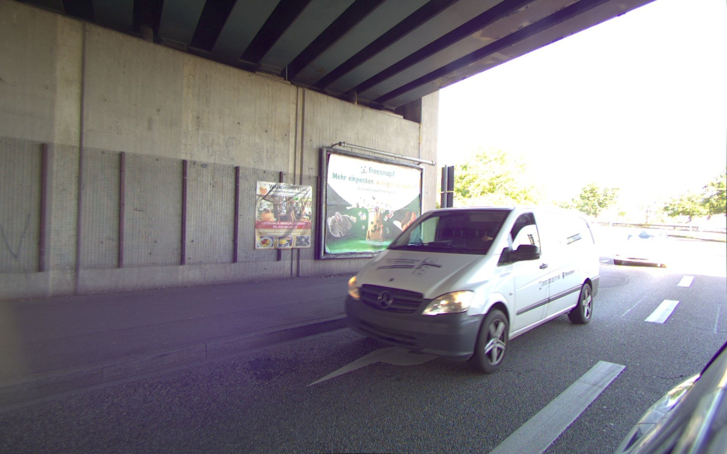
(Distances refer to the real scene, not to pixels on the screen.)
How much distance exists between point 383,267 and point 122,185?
16.6 feet

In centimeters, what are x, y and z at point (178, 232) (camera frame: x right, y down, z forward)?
(-354, 18, 740)

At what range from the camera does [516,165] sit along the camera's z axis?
6537 cm

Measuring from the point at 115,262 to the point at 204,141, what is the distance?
2734 mm

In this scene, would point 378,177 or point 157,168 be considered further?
point 378,177

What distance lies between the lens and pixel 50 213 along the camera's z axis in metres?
6.09

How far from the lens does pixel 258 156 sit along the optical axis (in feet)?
27.6

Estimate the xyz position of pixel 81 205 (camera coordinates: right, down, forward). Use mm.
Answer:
(-4683, -286, 6348)

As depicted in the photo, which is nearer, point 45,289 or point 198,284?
point 45,289

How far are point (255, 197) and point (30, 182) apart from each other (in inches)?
149

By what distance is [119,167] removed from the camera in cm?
669

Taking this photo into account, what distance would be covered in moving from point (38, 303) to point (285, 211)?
4648 millimetres

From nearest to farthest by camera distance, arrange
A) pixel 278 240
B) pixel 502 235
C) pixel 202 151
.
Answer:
pixel 502 235, pixel 202 151, pixel 278 240

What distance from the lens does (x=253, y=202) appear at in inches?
328

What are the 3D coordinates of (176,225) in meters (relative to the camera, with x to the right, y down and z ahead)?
(-3.57, 0.06, 7.35)

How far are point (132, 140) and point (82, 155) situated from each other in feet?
2.66

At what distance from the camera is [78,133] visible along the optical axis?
20.9 feet

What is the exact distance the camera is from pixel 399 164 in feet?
36.4

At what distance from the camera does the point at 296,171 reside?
29.9 feet

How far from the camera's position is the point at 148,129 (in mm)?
6985

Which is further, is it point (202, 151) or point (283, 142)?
point (283, 142)

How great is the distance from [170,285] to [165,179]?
6.44 ft

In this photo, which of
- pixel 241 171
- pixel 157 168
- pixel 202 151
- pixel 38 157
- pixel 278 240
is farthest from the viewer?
pixel 278 240
